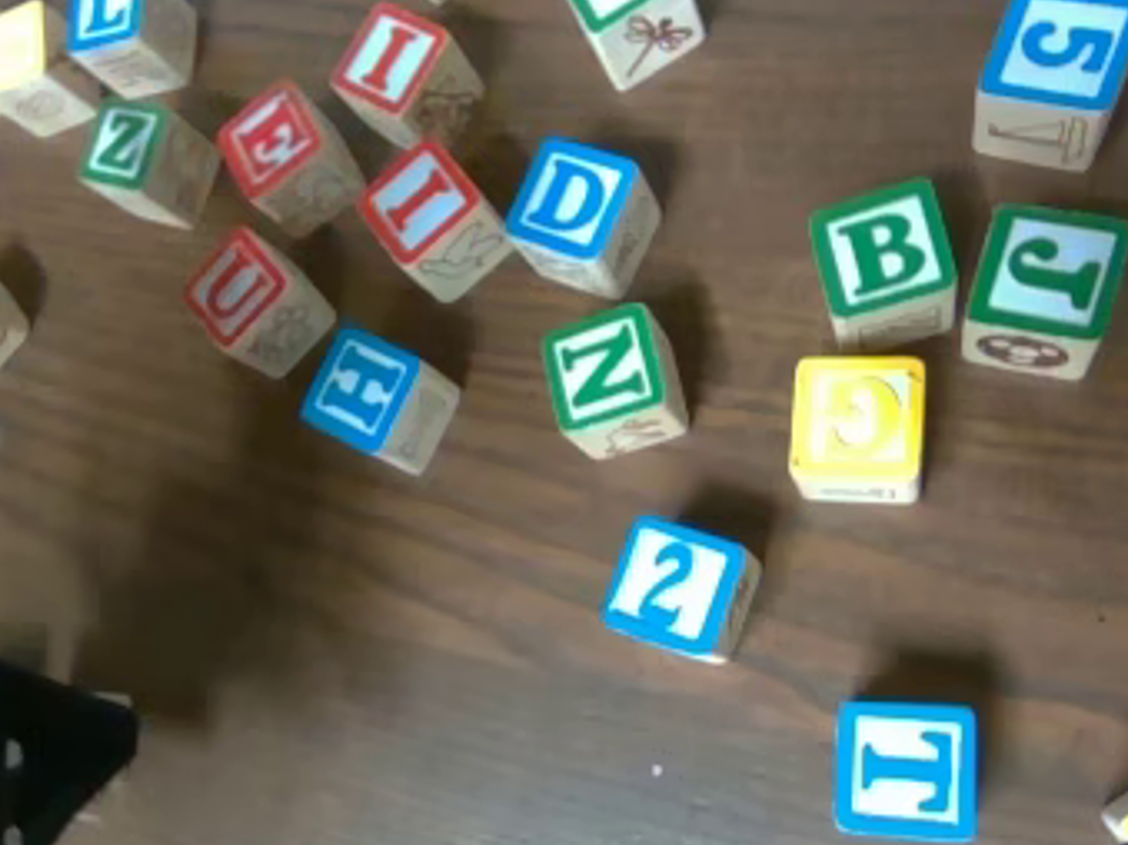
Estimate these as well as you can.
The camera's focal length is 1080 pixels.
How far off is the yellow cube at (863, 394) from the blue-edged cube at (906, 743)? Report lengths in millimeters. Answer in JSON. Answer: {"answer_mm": 83}
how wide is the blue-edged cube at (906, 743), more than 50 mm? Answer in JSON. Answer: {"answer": false}
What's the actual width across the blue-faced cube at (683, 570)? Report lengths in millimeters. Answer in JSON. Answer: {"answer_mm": 34}
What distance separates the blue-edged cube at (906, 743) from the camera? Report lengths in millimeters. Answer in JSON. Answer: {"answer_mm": 246}
